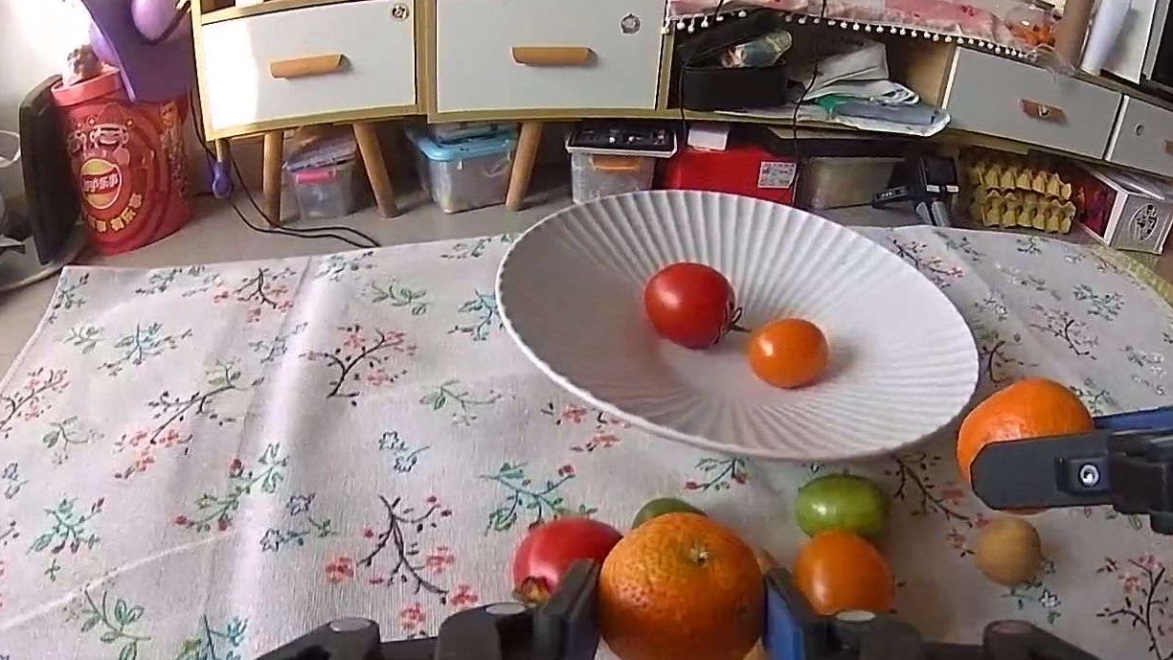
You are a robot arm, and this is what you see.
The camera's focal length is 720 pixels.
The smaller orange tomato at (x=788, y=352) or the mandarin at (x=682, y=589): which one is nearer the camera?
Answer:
In this photo, of the smaller orange tomato at (x=788, y=352) and the mandarin at (x=682, y=589), the one closer to the camera is the mandarin.
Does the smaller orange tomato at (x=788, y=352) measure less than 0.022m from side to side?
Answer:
no
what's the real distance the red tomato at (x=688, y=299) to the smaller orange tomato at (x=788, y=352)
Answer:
In the real scene, the red tomato at (x=688, y=299) and the smaller orange tomato at (x=788, y=352) are separated by 0.050m, point to point.
